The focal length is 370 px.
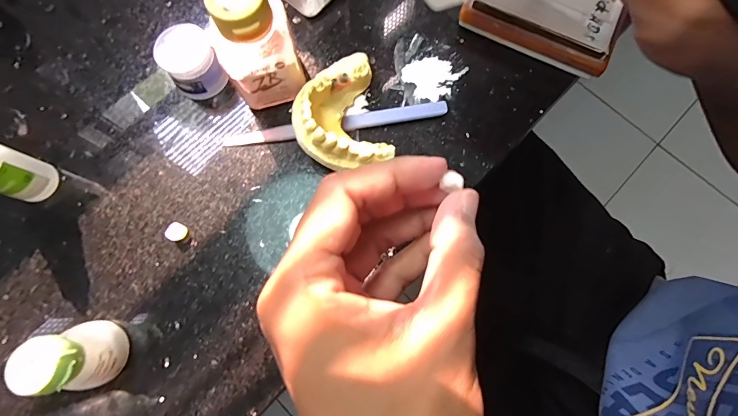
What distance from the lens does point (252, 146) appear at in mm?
231

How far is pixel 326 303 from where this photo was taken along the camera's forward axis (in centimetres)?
11.4

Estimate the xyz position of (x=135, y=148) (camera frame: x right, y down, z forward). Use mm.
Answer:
(-148, -38, 232)

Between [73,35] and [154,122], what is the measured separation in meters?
0.092

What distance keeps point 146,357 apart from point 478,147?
9.01 inches

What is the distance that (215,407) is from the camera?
0.198 meters

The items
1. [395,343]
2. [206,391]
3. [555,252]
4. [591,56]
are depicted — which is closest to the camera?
[395,343]

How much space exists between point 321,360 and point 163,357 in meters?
0.141

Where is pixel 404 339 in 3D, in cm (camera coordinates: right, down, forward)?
(1.1, 4.2, 11.7)

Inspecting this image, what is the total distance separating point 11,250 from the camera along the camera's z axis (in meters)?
0.218

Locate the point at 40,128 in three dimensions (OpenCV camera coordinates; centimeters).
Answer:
(-21.2, -5.1, 23.6)

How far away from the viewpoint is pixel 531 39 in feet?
0.760

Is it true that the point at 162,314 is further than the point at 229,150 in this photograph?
No

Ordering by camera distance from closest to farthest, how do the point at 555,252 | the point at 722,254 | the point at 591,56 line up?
the point at 591,56, the point at 555,252, the point at 722,254

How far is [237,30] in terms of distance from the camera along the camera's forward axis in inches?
6.93

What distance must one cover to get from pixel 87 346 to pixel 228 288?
0.235 feet

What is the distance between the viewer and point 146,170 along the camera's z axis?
0.751ft

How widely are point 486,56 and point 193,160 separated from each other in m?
0.203

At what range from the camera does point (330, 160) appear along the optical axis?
21.3 centimetres

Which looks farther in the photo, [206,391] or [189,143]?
[189,143]

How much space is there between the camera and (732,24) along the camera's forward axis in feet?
0.468

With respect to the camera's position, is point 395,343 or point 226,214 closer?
point 395,343

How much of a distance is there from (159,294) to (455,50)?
0.783 feet
